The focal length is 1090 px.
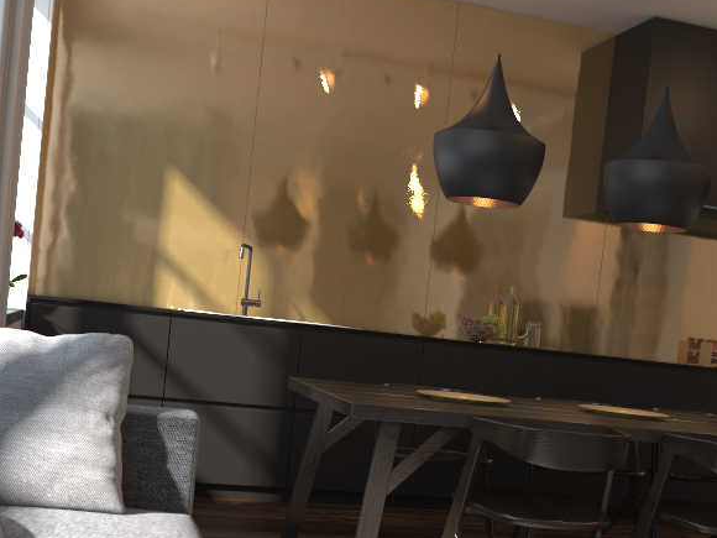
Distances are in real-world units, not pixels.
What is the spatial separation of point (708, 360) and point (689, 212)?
2.70 metres

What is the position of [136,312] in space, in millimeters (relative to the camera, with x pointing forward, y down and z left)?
(5222, 208, 1038)

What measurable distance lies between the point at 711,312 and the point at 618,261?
72 cm

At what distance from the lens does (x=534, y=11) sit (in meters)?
6.37

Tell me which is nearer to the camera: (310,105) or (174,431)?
(174,431)

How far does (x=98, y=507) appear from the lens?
97.0 inches

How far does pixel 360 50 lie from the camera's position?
621cm

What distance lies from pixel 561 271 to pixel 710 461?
3160 millimetres

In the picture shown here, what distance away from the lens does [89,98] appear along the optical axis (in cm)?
586

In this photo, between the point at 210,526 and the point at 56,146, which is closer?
the point at 210,526

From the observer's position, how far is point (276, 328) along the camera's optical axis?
5375mm

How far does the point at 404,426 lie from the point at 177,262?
1517 millimetres

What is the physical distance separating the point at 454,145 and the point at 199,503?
221cm

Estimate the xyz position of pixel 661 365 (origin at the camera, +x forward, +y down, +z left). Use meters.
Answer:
(5.86, 0.52, -1.66)

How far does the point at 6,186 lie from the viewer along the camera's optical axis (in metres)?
3.16

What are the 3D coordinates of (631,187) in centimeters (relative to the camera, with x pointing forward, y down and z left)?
(407, -30, -102)

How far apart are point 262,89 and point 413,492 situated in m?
2.31

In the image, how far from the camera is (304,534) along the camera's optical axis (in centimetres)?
459

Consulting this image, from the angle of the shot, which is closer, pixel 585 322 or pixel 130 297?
pixel 130 297

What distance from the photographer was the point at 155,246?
5923 mm

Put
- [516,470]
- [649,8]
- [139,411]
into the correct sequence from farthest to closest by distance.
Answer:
1. [649,8]
2. [516,470]
3. [139,411]

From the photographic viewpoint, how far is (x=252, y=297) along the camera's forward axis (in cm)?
604

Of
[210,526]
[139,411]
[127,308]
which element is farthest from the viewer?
[127,308]
